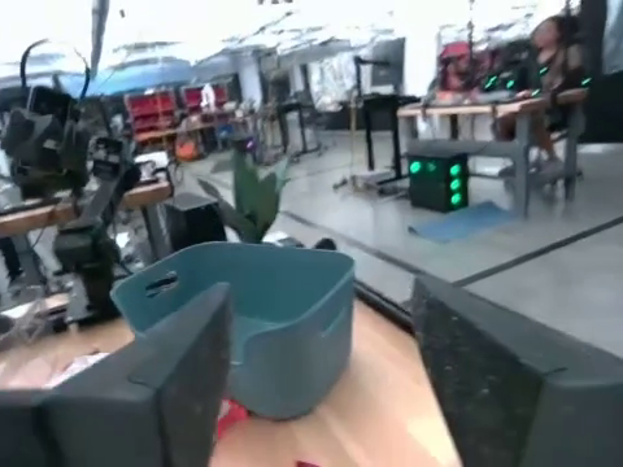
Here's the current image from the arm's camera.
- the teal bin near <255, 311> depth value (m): 0.617
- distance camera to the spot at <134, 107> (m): 4.122
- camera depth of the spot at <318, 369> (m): 0.422
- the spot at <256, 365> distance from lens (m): 0.389
